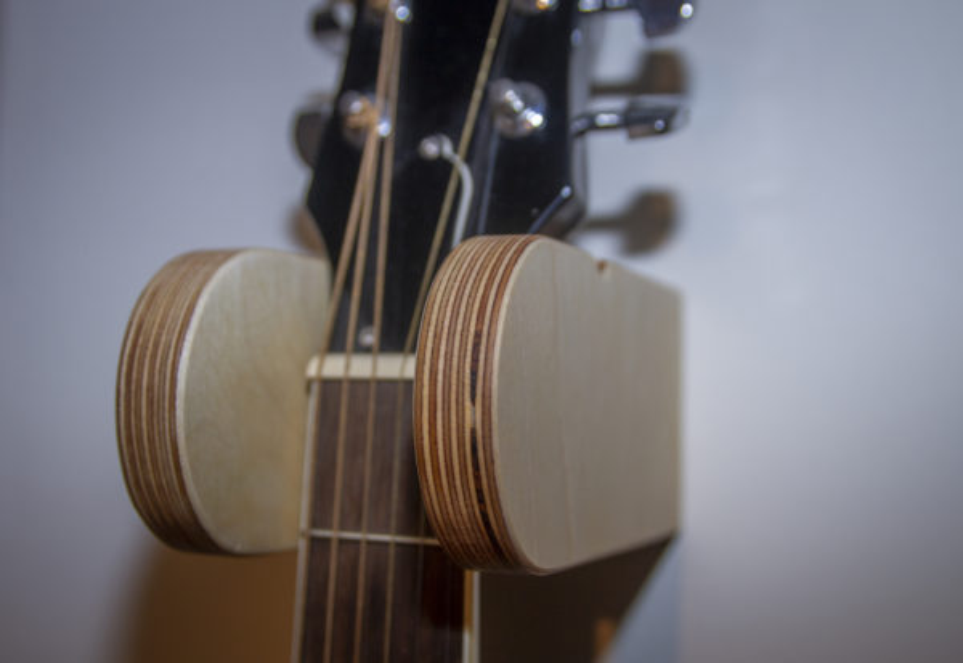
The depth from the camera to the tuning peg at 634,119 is 13 in.
